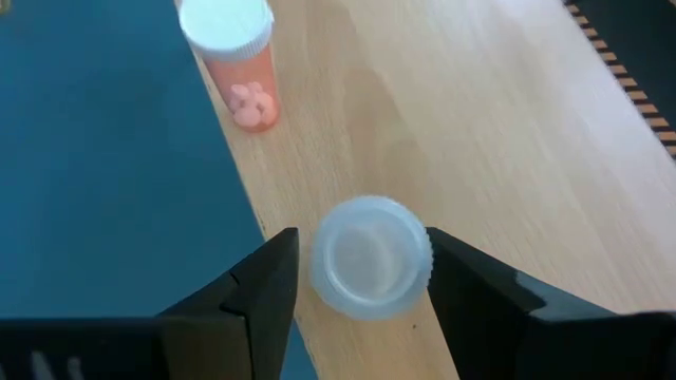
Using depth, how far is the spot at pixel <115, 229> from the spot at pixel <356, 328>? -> About 24.3cm, straight-line.
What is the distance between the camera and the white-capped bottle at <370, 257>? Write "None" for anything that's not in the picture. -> I'd estimate 9.2cm.
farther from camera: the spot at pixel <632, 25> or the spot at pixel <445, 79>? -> It's the spot at pixel <632, 25>.
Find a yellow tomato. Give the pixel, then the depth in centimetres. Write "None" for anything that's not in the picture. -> None
